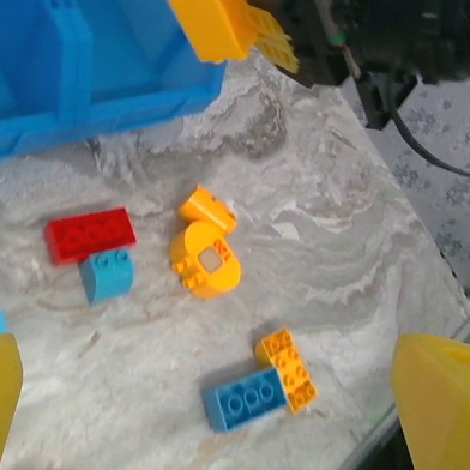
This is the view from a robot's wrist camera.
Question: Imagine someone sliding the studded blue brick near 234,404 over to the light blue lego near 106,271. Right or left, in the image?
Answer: Left

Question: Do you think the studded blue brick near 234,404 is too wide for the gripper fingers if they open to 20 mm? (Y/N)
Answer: Y

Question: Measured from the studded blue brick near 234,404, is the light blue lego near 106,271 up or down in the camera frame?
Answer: Up

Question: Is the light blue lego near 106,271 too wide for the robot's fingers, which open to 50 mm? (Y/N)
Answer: N

